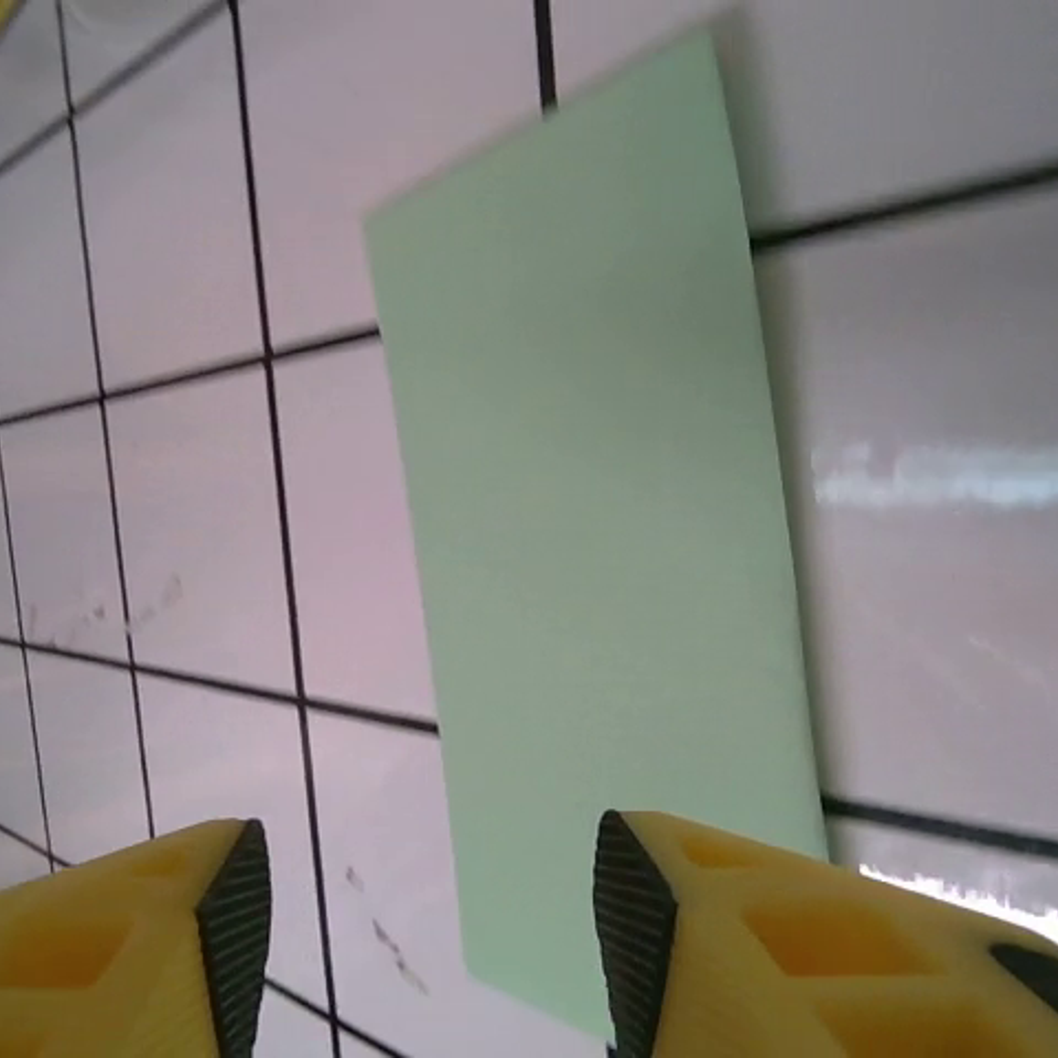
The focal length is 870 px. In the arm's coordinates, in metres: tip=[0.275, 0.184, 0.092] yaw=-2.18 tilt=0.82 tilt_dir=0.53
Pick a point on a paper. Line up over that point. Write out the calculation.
Paper: at (613, 508)
Spot straight below the gripper: (780, 665)
Offset right in the picture ≈ -0.035 m
Offset up in the picture ≈ 0.027 m
Picture right, in the arm's axes = (cos(yaw), sin(yaw)) = (cos(-2.18), sin(-2.18)) = (-0.572, -0.820)
Picture up, in the arm's axes = (-sin(yaw), cos(yaw)) = (0.820, -0.572)
Move = offset right × picture right + offset up × picture up = -0.035 × (-0.572, -0.820) + 0.027 × (0.820, -0.572) = (0.042, 0.013) m
New position = tip + move = (0.275, 0.184) + (0.042, 0.013) = (0.317, 0.197) m
Length of the move = √(0.042² + 0.013²) = 0.044 m
Already lined up (within 0.02 m)? 0.044 ≥ 0.02, so no
